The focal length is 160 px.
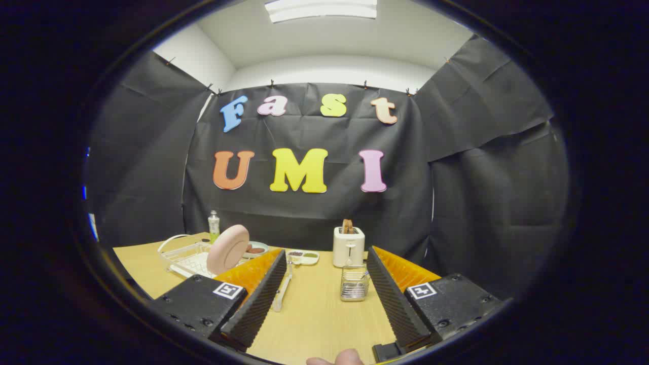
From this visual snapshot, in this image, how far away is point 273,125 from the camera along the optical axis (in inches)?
39.74

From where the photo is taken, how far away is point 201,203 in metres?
0.863

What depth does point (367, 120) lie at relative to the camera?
103.6 cm

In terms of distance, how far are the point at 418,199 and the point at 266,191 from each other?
95.5 cm

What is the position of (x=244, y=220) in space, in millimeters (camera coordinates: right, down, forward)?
(-533, 244, 903)

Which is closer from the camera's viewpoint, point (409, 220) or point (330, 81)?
point (409, 220)

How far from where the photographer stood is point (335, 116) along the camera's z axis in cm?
104.6

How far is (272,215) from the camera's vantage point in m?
0.924

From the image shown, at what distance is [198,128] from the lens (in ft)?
2.933

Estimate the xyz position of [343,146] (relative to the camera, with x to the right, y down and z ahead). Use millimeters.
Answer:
(91, -299, 1023)

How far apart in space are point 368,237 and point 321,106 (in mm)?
1074

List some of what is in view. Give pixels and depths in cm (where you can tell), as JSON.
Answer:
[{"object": "white dish rack", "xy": [183, 258]}, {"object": "pale utensil", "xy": [282, 290], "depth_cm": 36.8}, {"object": "small wire basket", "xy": [354, 283]}, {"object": "bowl", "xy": [256, 249], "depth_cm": 68.4}, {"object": "small divided dish", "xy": [303, 256], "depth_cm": 67.7}, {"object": "pink plate", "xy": [227, 249]}]

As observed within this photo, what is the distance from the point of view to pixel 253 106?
3.346 feet

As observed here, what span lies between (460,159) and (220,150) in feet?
5.038

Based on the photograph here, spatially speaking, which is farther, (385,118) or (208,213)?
(385,118)

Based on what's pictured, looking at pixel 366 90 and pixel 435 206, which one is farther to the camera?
pixel 366 90

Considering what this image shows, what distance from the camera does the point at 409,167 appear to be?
0.968 metres

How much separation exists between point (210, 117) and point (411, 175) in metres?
1.613
